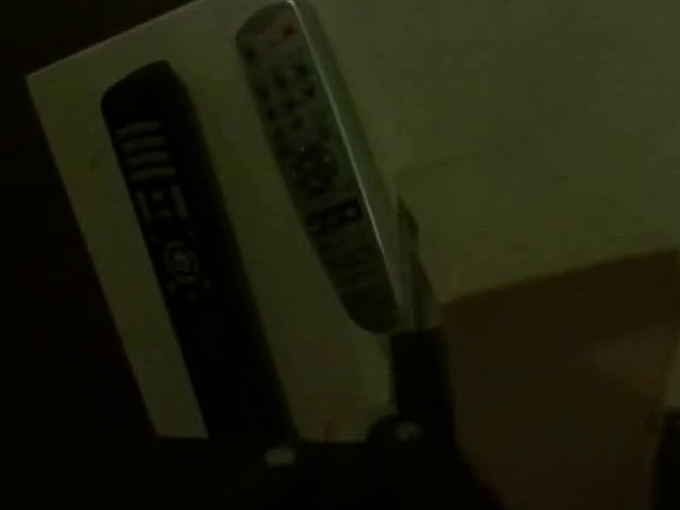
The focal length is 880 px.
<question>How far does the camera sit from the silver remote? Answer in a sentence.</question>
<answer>The distance between the lens and the silver remote is 16.9 inches.</answer>
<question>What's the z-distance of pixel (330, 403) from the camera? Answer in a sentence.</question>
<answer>The camera is separated from pixel (330, 403) by 20.0 inches.</answer>
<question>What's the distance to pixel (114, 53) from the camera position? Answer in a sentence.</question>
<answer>The range from the camera to pixel (114, 53) is 20.4 inches.</answer>
